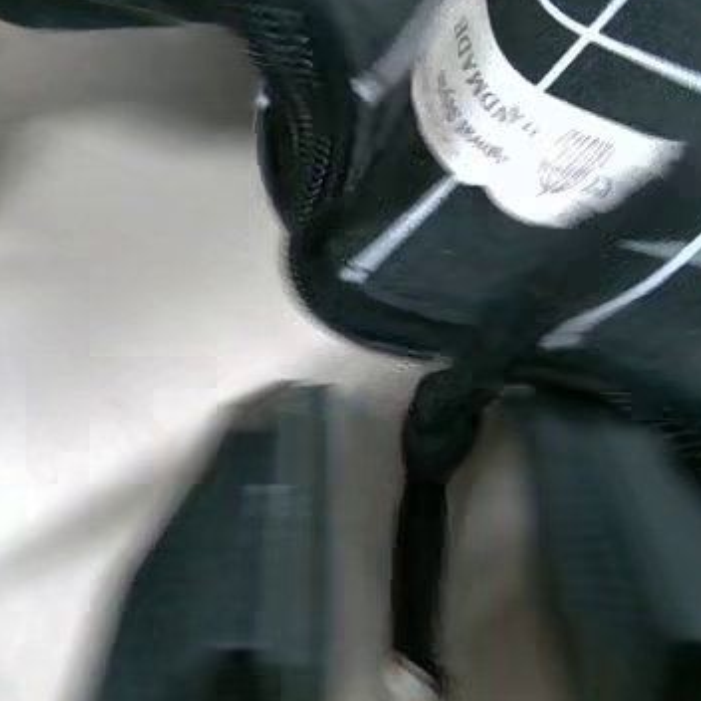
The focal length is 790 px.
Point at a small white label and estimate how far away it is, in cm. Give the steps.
Location: (516, 108)
Opposite edges: (429, 43), (618, 205)
Span in pixels = sqrt((618 - 429)^2 + (205 - 43)^2) = 249 px
Physical span ≈ 3.5 cm
Depth = focal length * physical span / span in pixels = 790 * 3.5 / 249 = 11.1 cm
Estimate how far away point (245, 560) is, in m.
0.063
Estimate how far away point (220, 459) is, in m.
0.075
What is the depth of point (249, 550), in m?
0.063
